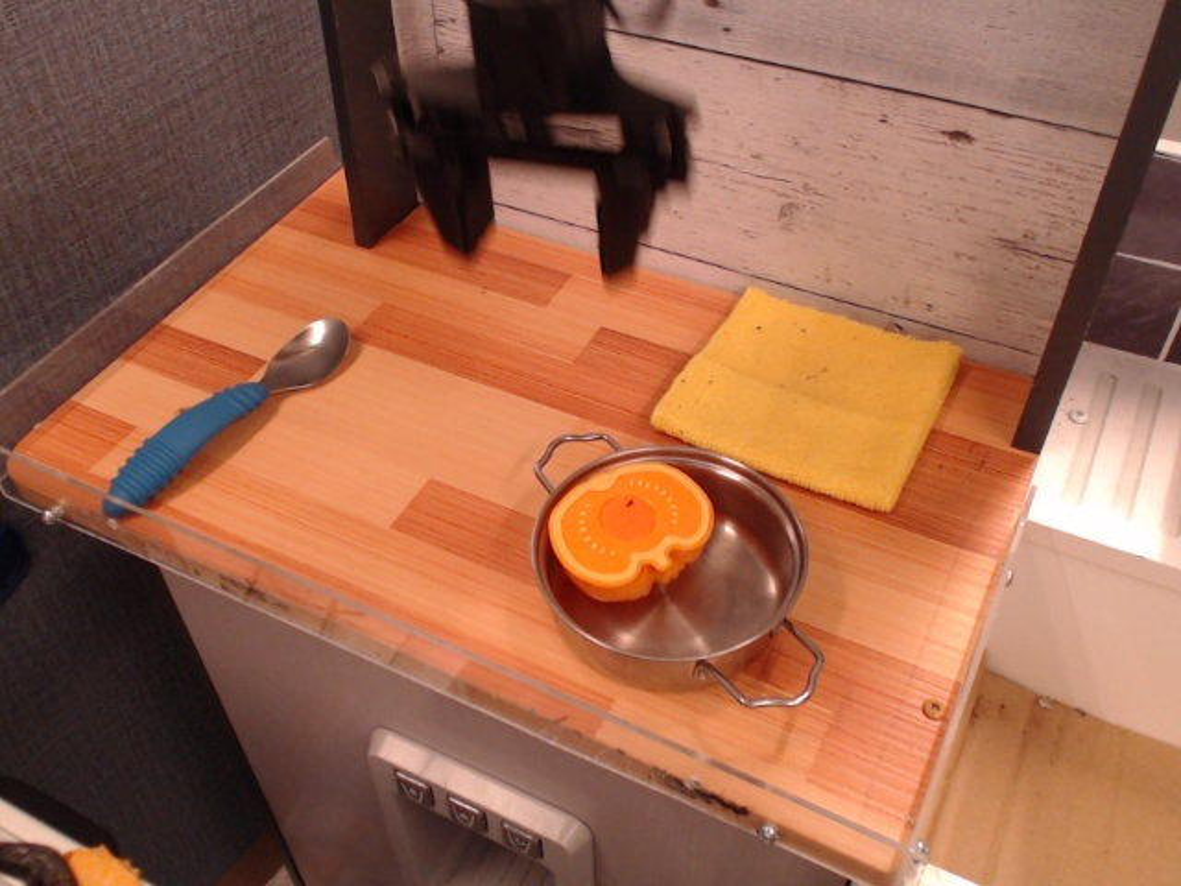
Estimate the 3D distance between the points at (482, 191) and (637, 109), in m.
0.077
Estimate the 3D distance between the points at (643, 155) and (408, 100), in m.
0.080
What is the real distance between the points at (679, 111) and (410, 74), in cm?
8.9
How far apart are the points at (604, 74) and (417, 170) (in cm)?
6.8
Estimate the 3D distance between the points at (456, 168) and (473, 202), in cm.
2.4
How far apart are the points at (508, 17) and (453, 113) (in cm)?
5.6
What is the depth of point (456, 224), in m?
0.384
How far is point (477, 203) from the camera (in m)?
0.396
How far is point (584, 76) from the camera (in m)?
0.352
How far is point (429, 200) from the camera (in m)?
0.378
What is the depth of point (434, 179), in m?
0.370
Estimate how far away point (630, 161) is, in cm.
35.1
